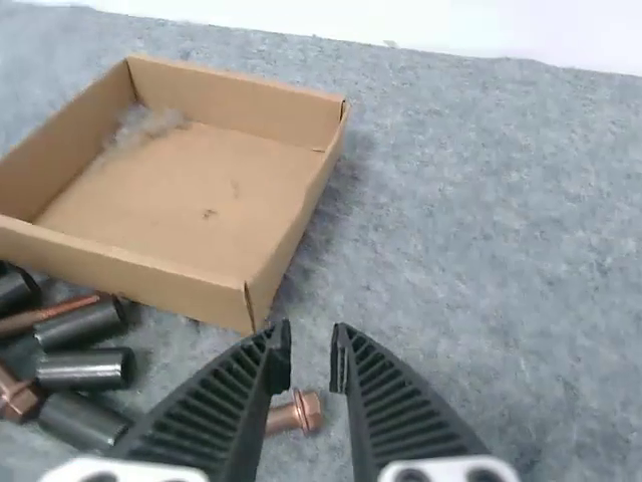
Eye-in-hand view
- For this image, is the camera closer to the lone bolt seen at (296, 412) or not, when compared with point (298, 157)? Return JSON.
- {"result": true}
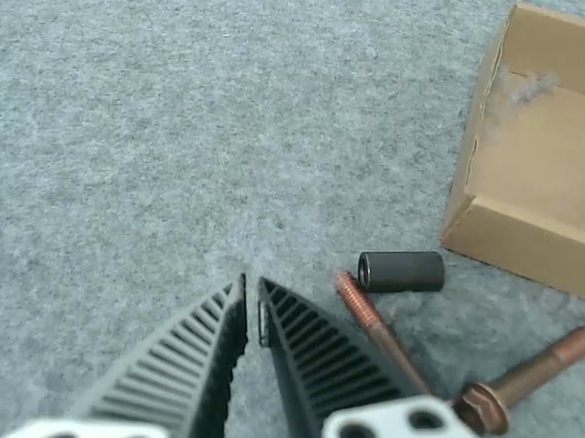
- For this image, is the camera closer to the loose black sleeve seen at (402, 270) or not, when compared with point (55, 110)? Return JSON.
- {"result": true}
